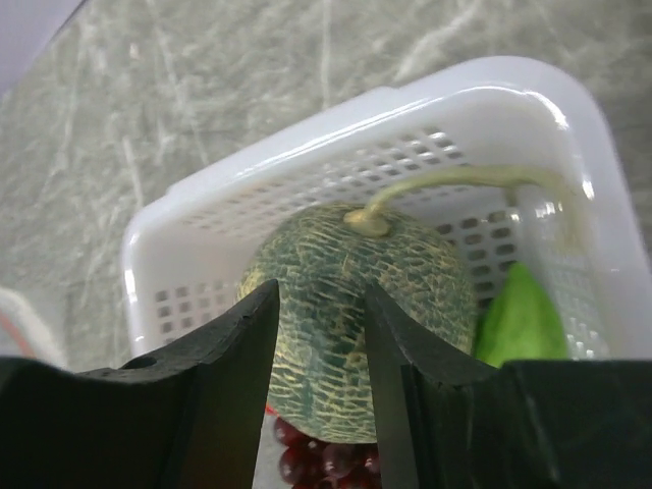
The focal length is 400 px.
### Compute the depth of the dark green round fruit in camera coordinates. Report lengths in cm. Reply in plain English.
That's 16 cm.

